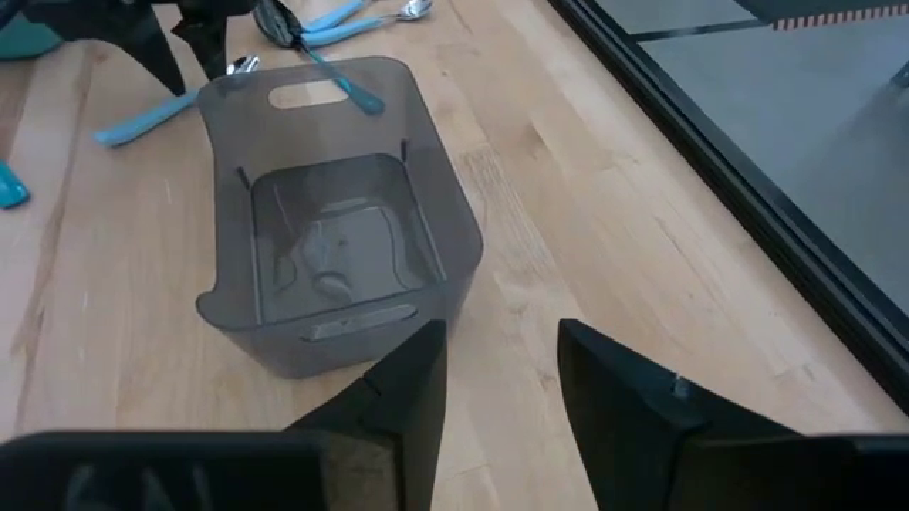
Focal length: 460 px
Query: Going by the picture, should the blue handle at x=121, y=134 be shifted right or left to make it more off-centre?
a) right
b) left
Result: b
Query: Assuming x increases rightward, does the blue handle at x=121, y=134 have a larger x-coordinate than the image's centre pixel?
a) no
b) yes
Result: a
